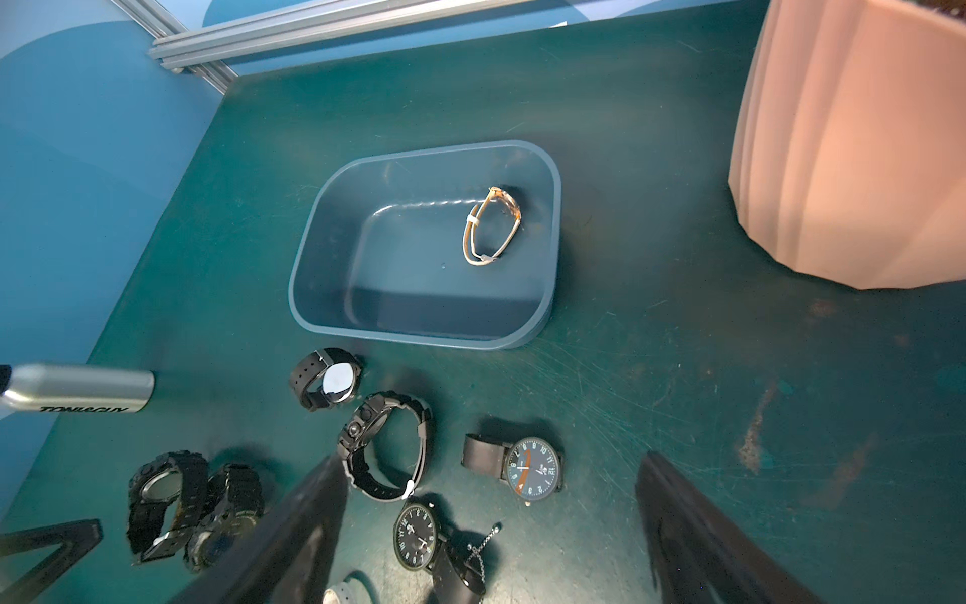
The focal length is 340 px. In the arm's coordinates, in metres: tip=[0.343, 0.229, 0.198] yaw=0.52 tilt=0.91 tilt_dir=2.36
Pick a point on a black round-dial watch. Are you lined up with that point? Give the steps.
Black round-dial watch: at (525, 464)
Where the gripper would land if lowered vertically: (558, 459)
Gap right in the image ≈ -0.023 m
Gap up in the image ≈ -0.003 m
Image right, in the arm's axes = (cos(yaw), sin(yaw)) = (cos(0.52), sin(0.52)) = (0.868, 0.497)
Image up, in the arm's axes = (-sin(yaw), cos(yaw)) = (-0.497, 0.868)
Move = gap right × image right + gap up × image up = -0.023 × (0.868, 0.497) + (-0.003) × (-0.497, 0.868) = (-0.018, -0.014) m
Goal = tip + move = (0.343, 0.229) + (-0.018, -0.014) = (0.325, 0.215) m
Length of the move = √((-0.018)² + (-0.014)²) = 0.023 m
Lined up (within 0.02 m)? 0.023 ≥ 0.02, so no
